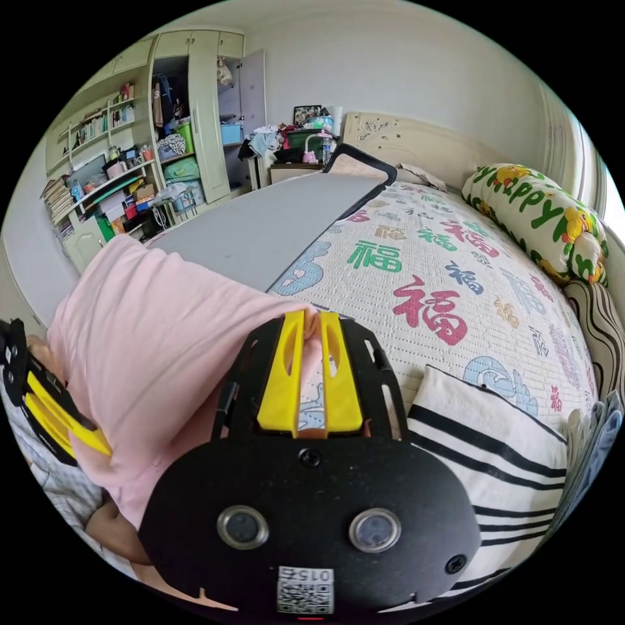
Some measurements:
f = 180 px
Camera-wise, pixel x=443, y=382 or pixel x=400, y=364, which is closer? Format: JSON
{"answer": "pixel x=443, y=382"}
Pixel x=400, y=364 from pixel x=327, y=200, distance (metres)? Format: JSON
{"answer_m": 0.55}
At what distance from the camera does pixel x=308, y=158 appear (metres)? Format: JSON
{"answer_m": 1.35}
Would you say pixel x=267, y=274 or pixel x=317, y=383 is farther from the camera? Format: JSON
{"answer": "pixel x=267, y=274"}
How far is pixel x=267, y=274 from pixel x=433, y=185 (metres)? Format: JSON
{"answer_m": 1.57}
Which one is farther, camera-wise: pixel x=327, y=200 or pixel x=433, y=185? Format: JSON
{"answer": "pixel x=433, y=185"}
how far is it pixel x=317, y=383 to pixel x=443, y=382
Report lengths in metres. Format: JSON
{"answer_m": 0.12}
